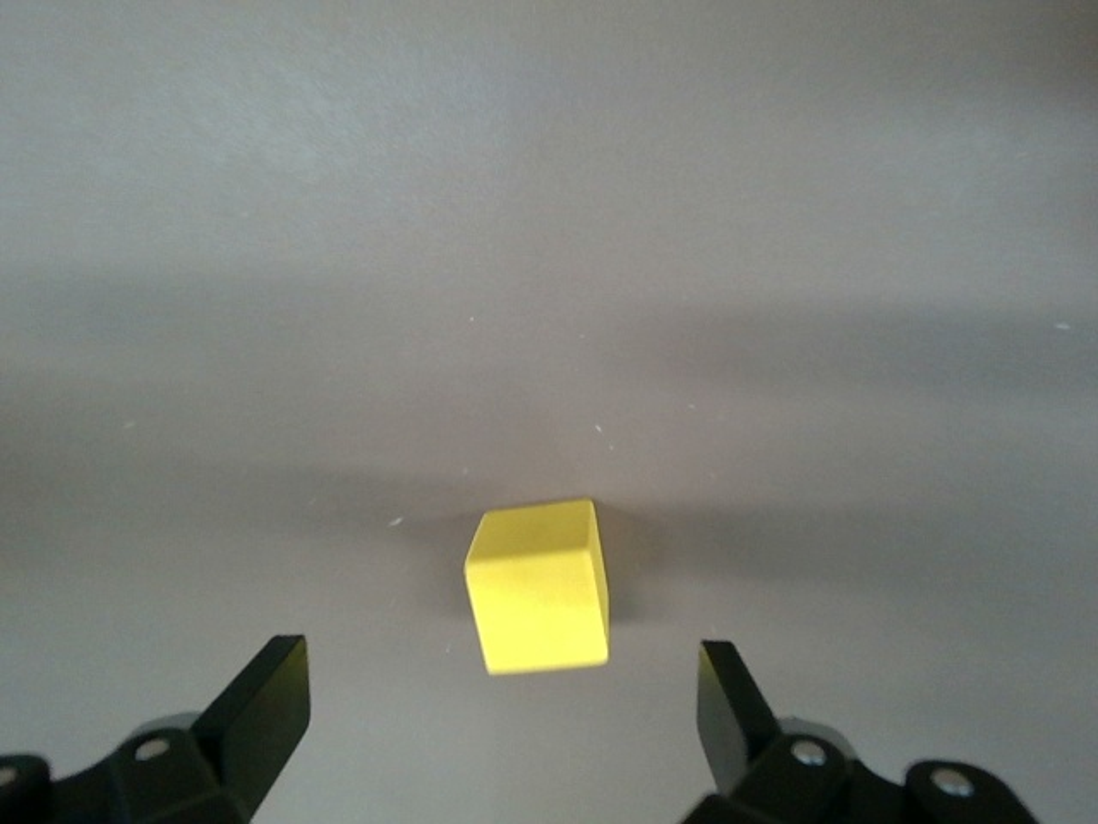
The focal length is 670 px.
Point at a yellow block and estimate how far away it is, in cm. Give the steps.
Pixel: (536, 575)
Opposite edges: (526, 506), (547, 668)
Size in the image = sqrt((547 - 526)**2 + (668 - 506)**2) = 163 px
Actual size ~ 6.6 cm
Distance = focal length * actual size / size in the image = 670 * 6.6 / 163 = 27.1 cm
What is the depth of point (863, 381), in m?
0.265
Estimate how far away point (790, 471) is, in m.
0.279
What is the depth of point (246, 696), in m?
0.122
